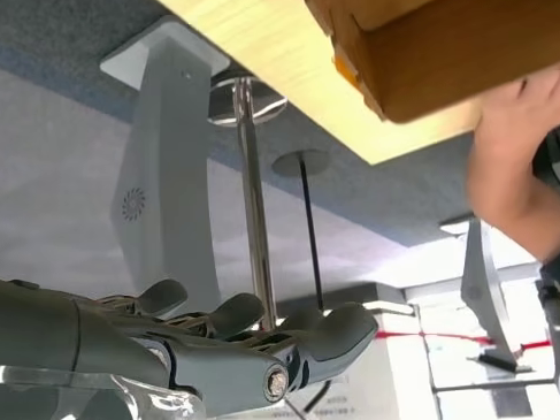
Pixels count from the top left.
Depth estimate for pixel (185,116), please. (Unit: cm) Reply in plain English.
It's about 140 centimeters away.
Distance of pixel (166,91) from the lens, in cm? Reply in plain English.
It's 136 centimeters away.
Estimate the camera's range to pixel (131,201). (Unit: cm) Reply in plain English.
It's roughly 131 centimeters from the lens.
